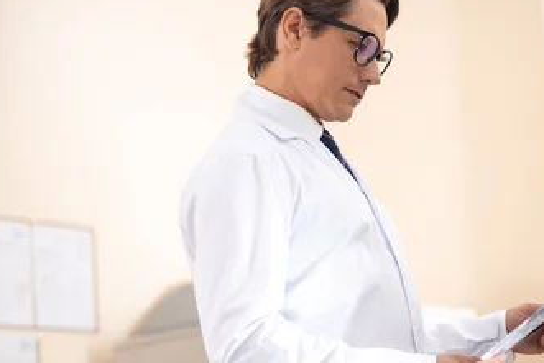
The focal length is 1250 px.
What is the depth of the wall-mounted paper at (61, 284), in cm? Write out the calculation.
Endpoints: (61, 225), (65, 330)
Real span ≈ 28.6 cm
Apparent span = √((65 - 61)² + (330 - 225)²) = 105 px
Depth = focal length × real span / apparent span = 1250 × 28.6 / 105 = 340.5 cm
